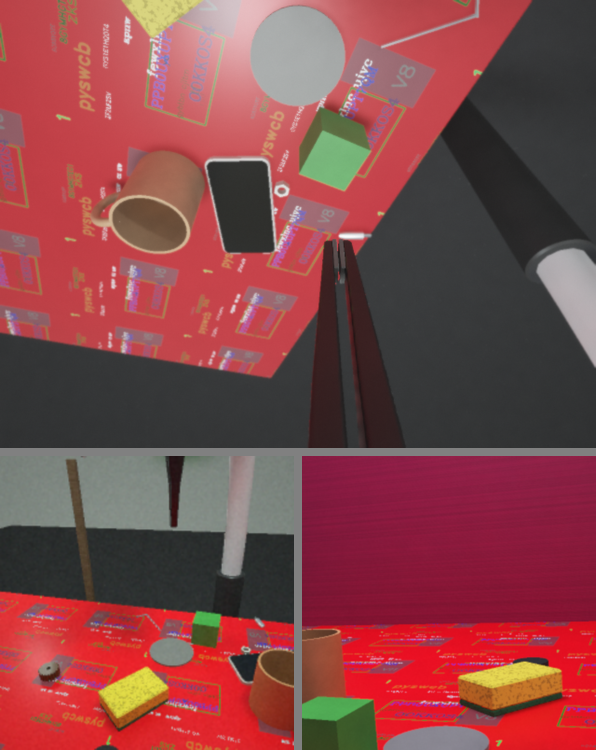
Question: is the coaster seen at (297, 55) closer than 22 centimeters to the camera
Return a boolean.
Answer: false

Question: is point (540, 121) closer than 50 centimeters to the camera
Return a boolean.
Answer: false

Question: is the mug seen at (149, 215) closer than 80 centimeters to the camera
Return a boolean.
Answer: true

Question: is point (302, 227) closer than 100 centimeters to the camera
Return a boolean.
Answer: true

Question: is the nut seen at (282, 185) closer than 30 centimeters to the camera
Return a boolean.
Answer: false

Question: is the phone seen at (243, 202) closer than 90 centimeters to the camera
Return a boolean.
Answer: true

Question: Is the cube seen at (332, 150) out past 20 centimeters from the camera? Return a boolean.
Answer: true

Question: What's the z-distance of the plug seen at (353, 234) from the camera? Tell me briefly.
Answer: 47.2 centimeters.

